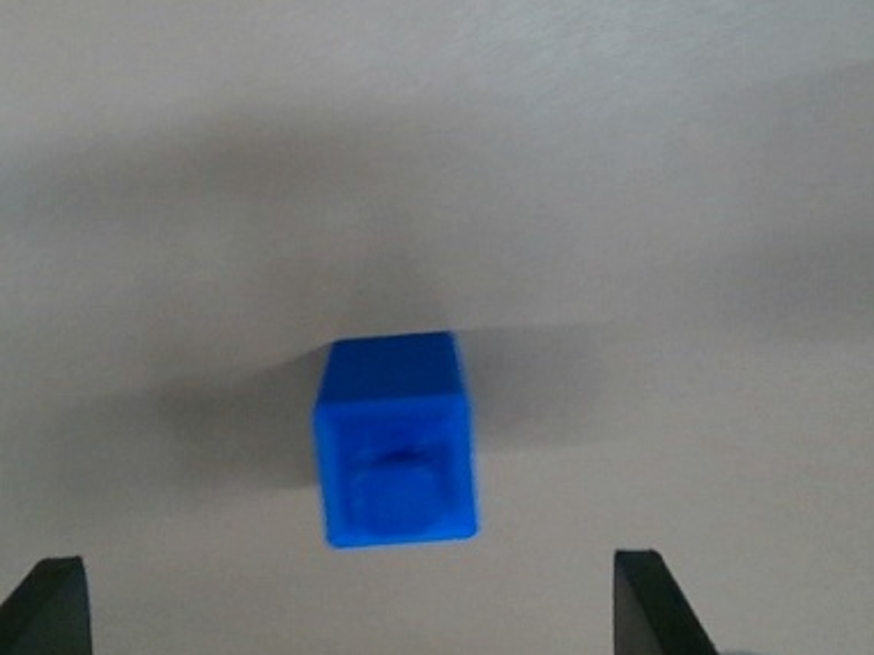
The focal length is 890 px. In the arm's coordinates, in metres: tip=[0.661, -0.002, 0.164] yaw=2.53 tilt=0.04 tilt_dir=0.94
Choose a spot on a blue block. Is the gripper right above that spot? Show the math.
Blue block: at (392, 414)
Going straight down, the gripper lands at: (390, 309)
Offset right in the image ≈ 0.002 m
Offset up in the image ≈ -0.015 m
Image right, in the arm's axes = (cos(yaw), sin(yaw)) = (cos(2.53), sin(2.53)) = (-0.819, 0.574)
Image up, in the arm's axes = (-sin(yaw), cos(yaw)) = (-0.574, -0.819)
Move = offset right · image right + offset up · image up = 0.002 · (-0.819, 0.574) + (-0.015) · (-0.574, -0.819) = (0.007, 0.013) m
Target = tip + move = (0.661, -0.002) + (0.007, 0.013) = (0.668, 0.011) m
Distance to move = √(0.007² + 0.013²) = 0.015 m
Lined up (within 0.02 m)? 0.015 < 0.02, so yes
